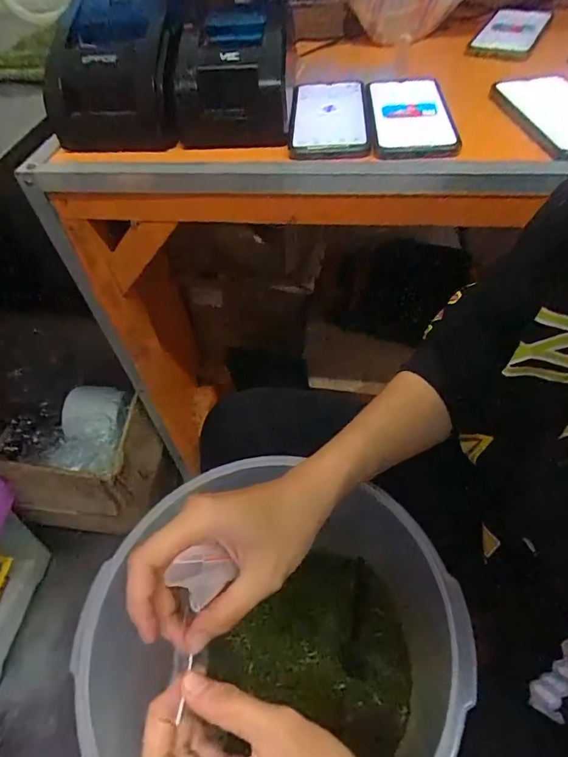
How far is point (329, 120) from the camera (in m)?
0.479
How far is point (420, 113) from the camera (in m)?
0.473
